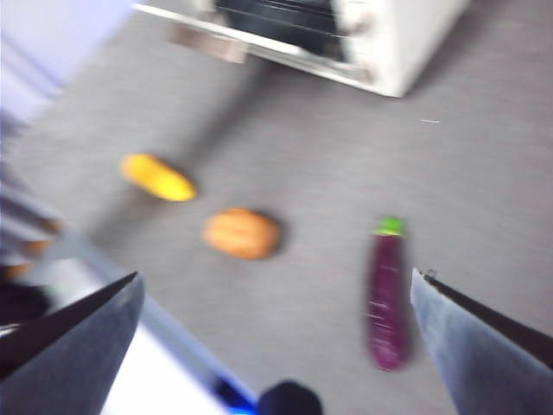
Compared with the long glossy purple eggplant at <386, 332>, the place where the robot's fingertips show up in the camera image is higher.
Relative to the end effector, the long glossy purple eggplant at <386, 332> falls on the right.
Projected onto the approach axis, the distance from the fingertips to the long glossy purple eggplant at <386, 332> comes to 20.7 cm.
